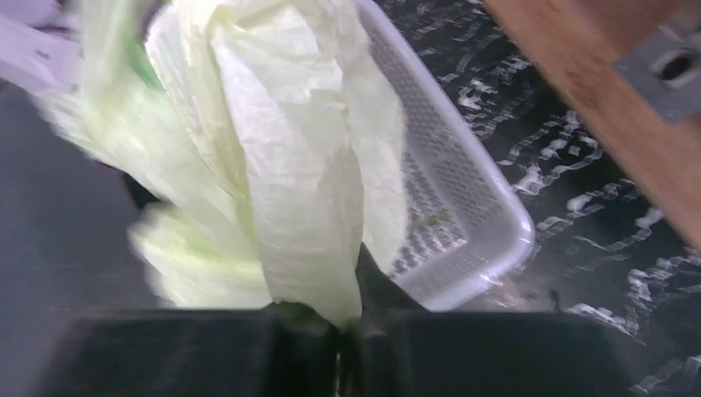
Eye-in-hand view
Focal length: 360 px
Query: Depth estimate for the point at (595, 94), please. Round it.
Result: It's 43 centimeters away.
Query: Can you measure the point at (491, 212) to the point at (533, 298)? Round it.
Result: Roughly 13 centimeters.
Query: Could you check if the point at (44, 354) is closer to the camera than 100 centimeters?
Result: Yes
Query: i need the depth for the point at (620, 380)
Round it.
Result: I'd estimate 3 centimeters.
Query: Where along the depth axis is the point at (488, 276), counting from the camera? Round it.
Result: Somewhere near 33 centimeters.
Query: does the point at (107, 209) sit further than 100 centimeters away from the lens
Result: No
